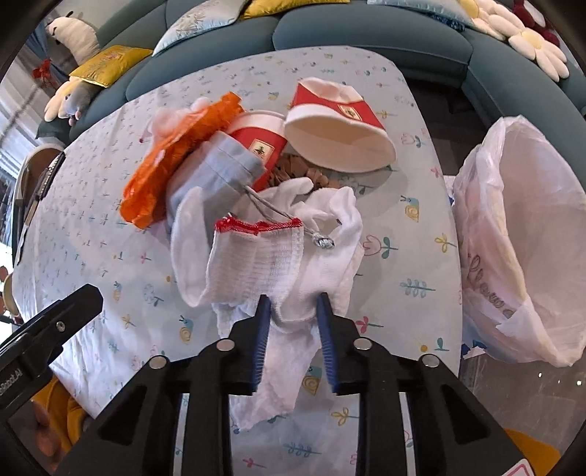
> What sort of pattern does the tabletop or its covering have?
Small plants and insects on a pale background
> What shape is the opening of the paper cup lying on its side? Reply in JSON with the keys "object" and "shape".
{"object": "paper cup opening", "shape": "round"}
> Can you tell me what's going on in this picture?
A black gripper reaches over a patterned table with a pile of crumpled wrappers, paper cups and a white glove on it, next to a bin with a white liner and a dark sofa with cushions and soft toys.
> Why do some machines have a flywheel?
A flywheel stores rotational energy and helps keep the machine's speed steady.
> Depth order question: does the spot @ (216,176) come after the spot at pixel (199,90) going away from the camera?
no
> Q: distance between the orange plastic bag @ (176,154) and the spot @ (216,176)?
approximately 50 mm
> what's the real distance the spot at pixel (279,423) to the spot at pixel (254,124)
approximately 209 mm
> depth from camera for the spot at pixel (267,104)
approximately 218 mm
